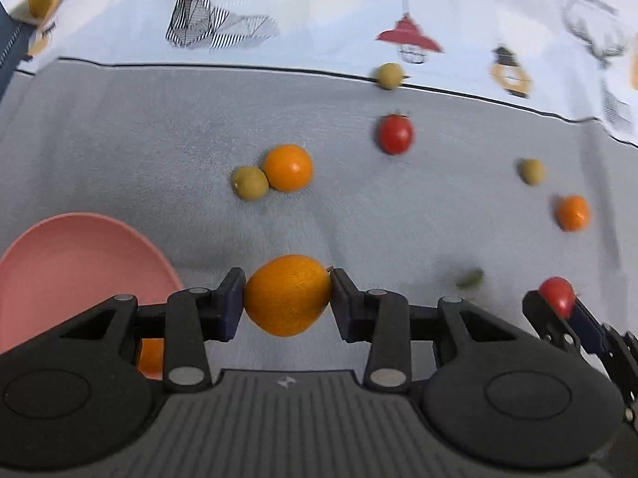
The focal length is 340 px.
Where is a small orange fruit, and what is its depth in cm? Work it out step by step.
Pixel: (287, 167)
Edge pixels: (280, 146), (297, 190)
Size in the image = √((297 - 280)² + (190 - 146)²) = 47 px
Real size ≈ 3.7 cm
Depth = focal length · real size / size in the image = 340 · 3.7 / 47 = 26.8 cm
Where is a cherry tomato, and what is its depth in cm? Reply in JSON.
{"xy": [556, 289], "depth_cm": 16.6}
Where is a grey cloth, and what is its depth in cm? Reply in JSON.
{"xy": [146, 148], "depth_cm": 29.0}
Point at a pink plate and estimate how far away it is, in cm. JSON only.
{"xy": [74, 260], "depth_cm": 23.7}
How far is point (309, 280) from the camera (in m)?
0.134
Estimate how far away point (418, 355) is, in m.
0.233
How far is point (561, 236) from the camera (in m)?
0.278
